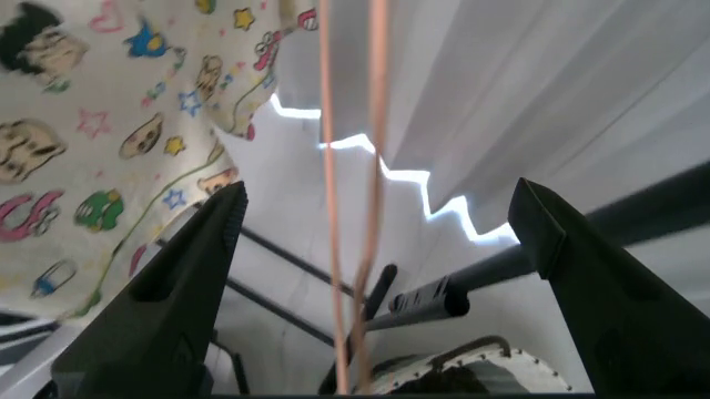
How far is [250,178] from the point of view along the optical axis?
115.6 cm

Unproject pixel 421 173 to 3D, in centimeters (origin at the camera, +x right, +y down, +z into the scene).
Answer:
(22.1, -7.2, 116.9)

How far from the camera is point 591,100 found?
2.271 feet

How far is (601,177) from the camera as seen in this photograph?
0.872 m

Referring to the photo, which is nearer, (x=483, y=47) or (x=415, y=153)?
(x=483, y=47)

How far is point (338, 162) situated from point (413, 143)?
29.7 cm

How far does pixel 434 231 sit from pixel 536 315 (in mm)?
410

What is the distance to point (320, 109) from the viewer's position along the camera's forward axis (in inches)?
50.08

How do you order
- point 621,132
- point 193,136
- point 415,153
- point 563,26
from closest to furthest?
point 193,136 < point 563,26 < point 621,132 < point 415,153

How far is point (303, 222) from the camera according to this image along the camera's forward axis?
113.0 cm

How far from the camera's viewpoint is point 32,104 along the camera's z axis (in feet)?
0.776

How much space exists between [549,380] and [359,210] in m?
0.685

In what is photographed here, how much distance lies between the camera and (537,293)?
3.725 ft

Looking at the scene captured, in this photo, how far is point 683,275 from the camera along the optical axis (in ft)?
3.170

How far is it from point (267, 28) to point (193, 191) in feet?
0.662

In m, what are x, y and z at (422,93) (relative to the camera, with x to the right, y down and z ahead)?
(0.157, -0.231, 0.816)

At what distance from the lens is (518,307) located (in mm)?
1115

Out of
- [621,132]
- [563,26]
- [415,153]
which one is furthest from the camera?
[415,153]

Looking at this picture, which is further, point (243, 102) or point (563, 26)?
point (563, 26)

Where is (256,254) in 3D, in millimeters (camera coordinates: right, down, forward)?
(-288, 177, 1076)

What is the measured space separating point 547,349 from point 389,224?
61.5 centimetres

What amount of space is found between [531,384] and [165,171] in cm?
77.6

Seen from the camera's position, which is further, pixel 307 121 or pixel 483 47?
pixel 307 121
